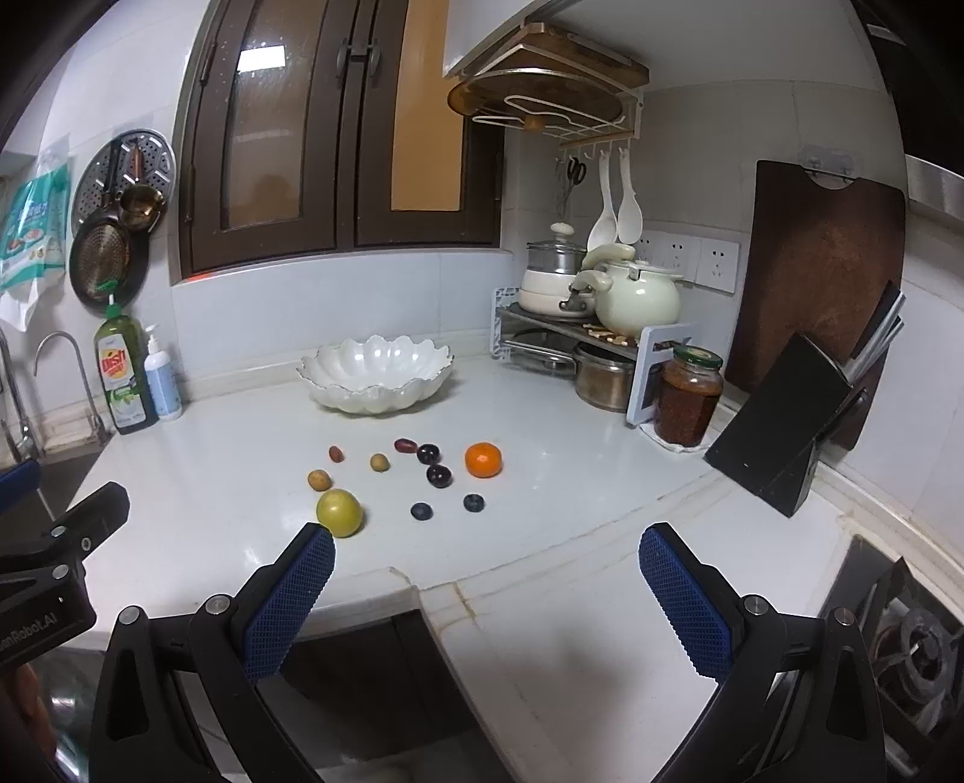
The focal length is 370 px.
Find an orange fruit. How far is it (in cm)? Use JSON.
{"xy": [483, 458], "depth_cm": 43.8}
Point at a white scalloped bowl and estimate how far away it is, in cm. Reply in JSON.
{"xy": [373, 376], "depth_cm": 71.1}
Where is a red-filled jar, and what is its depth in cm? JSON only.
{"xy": [691, 387], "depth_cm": 48.1}
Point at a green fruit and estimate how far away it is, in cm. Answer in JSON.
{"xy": [339, 512], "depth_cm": 32.9}
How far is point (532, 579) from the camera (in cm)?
31.0
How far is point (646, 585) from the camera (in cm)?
29.7
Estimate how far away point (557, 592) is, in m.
0.30
